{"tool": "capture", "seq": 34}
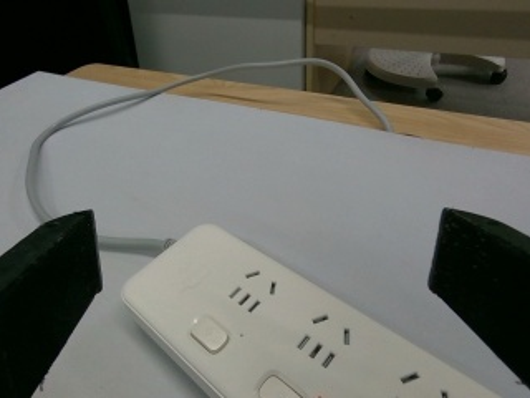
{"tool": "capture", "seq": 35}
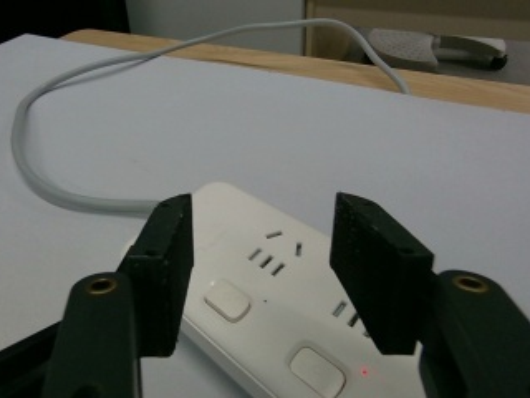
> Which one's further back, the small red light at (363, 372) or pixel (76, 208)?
pixel (76, 208)
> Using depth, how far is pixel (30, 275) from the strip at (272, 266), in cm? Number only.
13.5
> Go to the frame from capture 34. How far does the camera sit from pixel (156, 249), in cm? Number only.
23.7
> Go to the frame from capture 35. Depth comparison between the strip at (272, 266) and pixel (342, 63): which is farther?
pixel (342, 63)
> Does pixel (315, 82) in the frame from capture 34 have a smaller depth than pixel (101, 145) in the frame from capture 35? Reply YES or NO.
NO
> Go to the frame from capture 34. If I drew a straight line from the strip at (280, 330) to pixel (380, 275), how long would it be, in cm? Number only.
8.4
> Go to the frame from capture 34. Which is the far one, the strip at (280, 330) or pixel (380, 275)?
pixel (380, 275)
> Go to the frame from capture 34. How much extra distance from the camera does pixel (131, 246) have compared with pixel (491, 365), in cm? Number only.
6.0
